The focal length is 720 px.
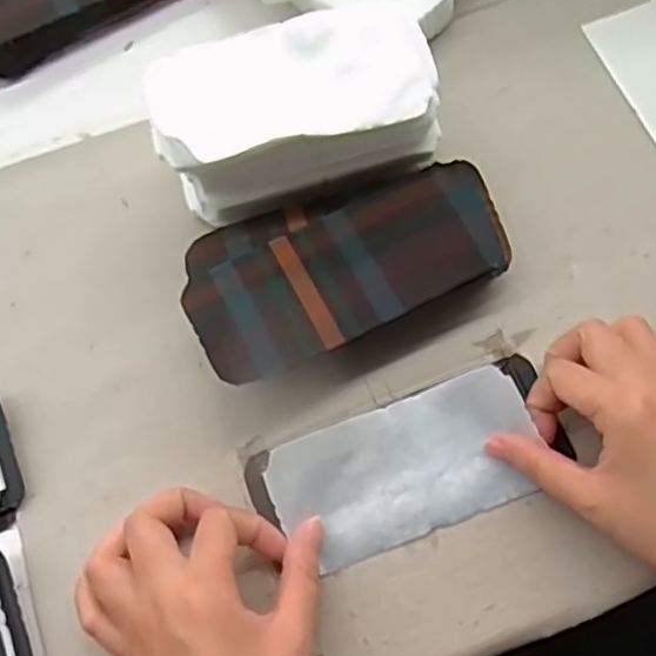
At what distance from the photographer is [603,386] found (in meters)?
0.336

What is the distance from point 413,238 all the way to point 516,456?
0.129 meters

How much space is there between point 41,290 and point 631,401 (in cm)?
33.4

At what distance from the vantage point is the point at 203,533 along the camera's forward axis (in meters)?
0.343

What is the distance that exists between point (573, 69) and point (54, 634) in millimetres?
447

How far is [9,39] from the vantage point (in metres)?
0.473

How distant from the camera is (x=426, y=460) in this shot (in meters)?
0.381

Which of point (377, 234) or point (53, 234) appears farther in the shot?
point (53, 234)

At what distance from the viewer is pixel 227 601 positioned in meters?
0.321

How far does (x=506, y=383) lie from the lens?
0.371 metres

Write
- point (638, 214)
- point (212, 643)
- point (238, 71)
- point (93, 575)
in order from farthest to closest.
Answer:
point (638, 214) → point (238, 71) → point (93, 575) → point (212, 643)

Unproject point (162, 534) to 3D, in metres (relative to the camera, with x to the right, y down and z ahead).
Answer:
(-0.079, 0.099, 0.347)

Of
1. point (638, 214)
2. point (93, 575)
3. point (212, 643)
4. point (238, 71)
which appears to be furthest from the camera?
point (638, 214)

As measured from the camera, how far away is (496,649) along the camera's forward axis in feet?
1.156

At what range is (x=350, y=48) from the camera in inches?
14.99

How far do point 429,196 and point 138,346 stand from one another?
186mm

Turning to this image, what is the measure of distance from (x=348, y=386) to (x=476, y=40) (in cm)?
24.8

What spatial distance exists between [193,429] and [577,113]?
0.306 metres

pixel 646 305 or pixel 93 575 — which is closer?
pixel 93 575

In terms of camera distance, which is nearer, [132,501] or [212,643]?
[212,643]

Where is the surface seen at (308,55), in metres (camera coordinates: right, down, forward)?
(-0.010, -0.145, 0.381)

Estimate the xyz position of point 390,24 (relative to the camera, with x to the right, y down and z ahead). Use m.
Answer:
(0.034, -0.164, 0.386)

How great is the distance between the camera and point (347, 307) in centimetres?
38.1
